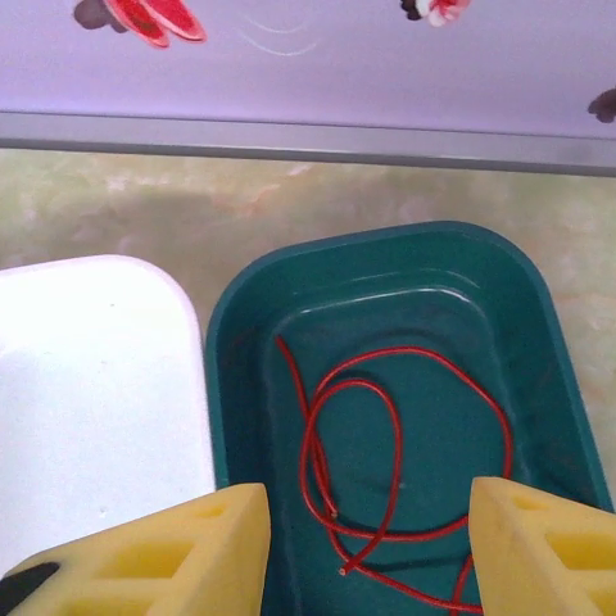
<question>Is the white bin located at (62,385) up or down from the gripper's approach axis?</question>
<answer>down</answer>
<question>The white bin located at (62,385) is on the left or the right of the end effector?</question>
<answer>left</answer>
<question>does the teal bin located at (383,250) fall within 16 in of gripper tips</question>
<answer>yes</answer>
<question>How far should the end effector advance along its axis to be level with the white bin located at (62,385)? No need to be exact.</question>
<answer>18 cm</answer>
